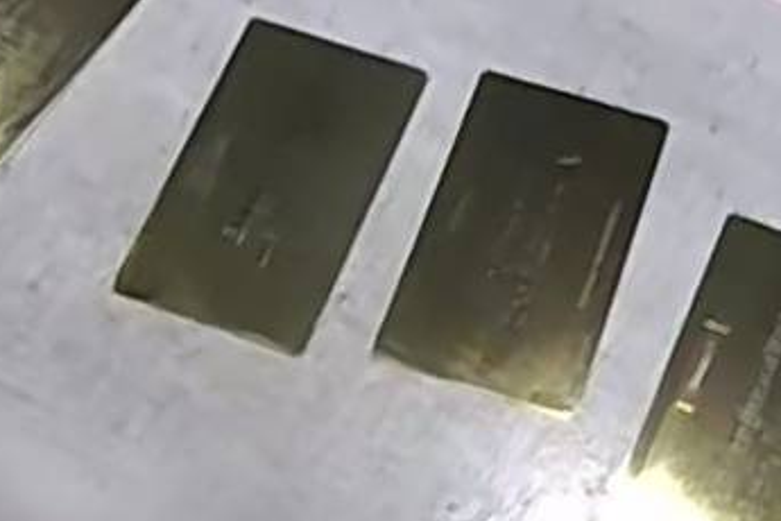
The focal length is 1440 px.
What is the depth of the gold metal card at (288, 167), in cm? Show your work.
Opposite edges: (333, 42), (205, 325)
Real span: about 8.1 cm
Span in the image = sqrt((333 - 205)^2 + (325 - 42)^2) = 311 px
Distance from the camera = focal length * real span / span in the image = 1440 * 8.1 / 311 = 37.5 cm
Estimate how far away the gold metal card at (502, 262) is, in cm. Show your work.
Opposite edges: (570, 94), (471, 385)
Real span: about 7.9 cm
Span in the image = sqrt((570 - 471)^2 + (385 - 94)^2) = 307 px
Distance from the camera = focal length * real span / span in the image = 1440 * 7.9 / 307 = 37.1 cm
